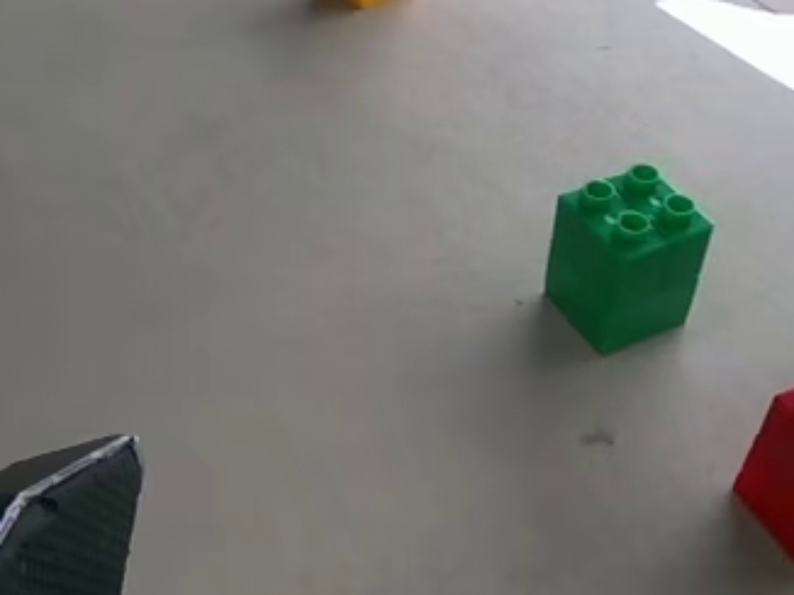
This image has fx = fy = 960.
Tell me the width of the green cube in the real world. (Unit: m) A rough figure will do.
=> I'd put it at 0.05 m.
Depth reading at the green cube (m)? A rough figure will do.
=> Around 0.25 m.
